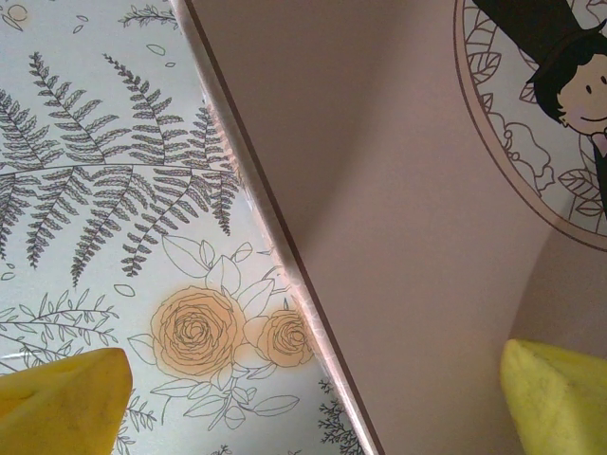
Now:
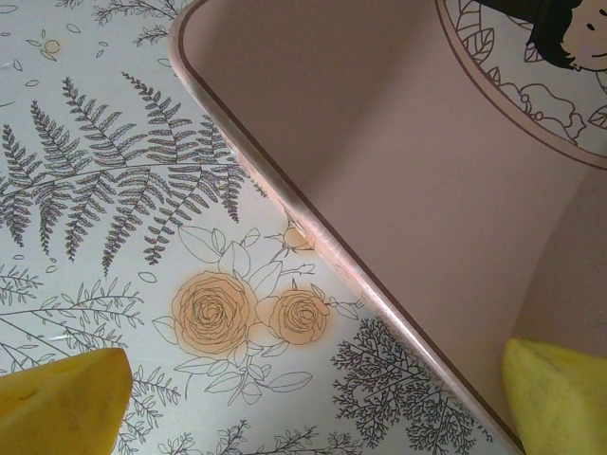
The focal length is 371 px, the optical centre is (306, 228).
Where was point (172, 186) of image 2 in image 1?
[157, 190]
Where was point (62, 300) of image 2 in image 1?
[20, 313]
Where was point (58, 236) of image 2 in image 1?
[18, 238]
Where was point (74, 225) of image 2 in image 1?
[38, 226]
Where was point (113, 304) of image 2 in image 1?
[82, 319]
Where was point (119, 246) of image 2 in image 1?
[92, 254]
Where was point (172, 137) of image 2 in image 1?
[160, 135]
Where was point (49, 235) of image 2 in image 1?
[7, 236]
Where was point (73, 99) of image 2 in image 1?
[42, 78]
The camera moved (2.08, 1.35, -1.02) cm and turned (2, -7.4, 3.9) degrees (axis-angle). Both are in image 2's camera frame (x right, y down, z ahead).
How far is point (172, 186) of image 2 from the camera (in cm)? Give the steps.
In image 1: (157, 190)
Lens distortion: small
Corrected for the turn = (157, 190) rotated by (-2, 7.4, -3.9) degrees = (209, 213)
Shift in x = 209 - 172 = 37 px
Pixels from centre = 209 - 306 = -97 px
Depth = (focal length * move right - pixels from centre * move ahead) / shift = (371 * 2.08 - (-97) * (-1.02)) / 37 = (771.68 - 98.94) / 37 = 672.74 / 37 = 18.2 cm
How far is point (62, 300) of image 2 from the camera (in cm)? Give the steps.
In image 1: (20, 313)
Lens distortion: small
Corrected for the turn = (20, 313) rotated by (-2, 7.4, -3.9) degrees = (94, 335)
Shift in y = 335 - 300 = 35 px
Pixels from centre = 335 - 228 = 107 px
Depth = (focal length * move down - pixels from centre * move ahead) / shift = (371 * 1.35 - 107 * (-1.02)) / 35 = (500.85 - (-109.14)) / 35 = 609.99 / 35 = 17.4 cm
